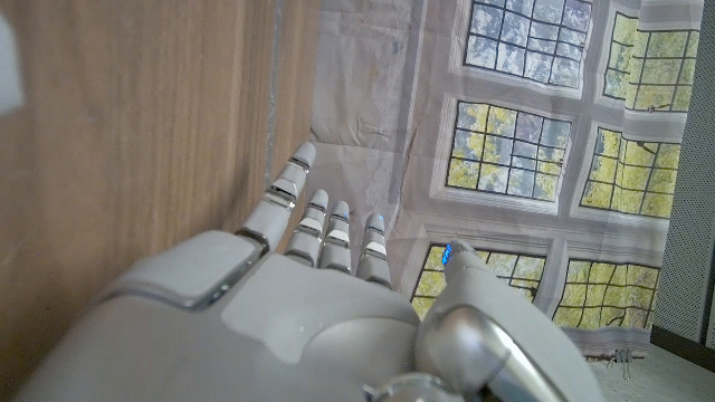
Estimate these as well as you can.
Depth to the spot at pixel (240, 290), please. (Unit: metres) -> 0.063
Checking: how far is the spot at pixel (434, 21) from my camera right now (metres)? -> 0.493
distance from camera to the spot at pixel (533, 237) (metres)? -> 0.554
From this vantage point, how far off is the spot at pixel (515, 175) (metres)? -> 0.534
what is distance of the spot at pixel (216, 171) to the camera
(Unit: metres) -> 0.149
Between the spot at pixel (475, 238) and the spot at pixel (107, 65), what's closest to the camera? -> spot at pixel (107, 65)
